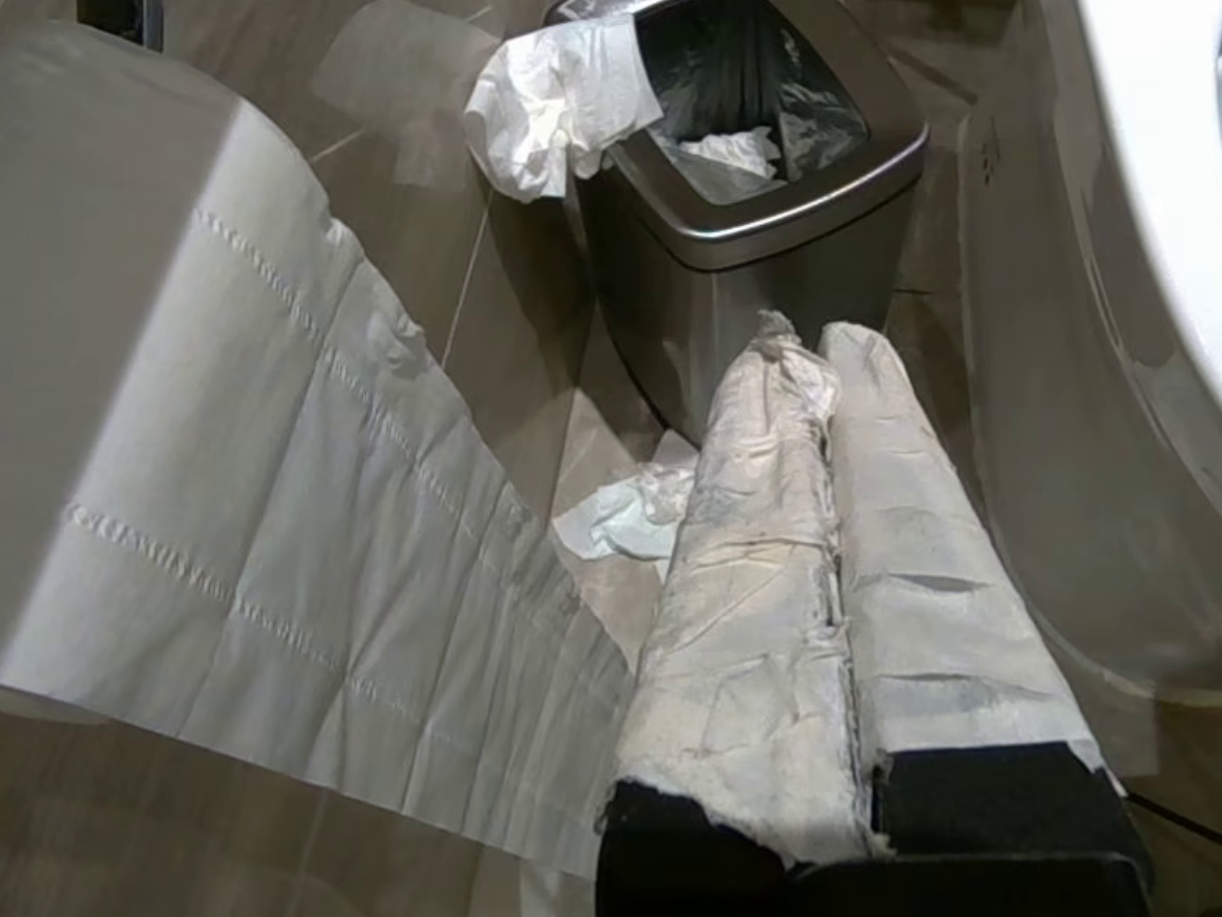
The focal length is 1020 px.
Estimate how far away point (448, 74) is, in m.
0.512
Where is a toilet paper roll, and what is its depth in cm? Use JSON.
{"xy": [28, 357], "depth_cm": 14.6}
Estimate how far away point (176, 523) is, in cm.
16.3
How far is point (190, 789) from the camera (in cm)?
33.5
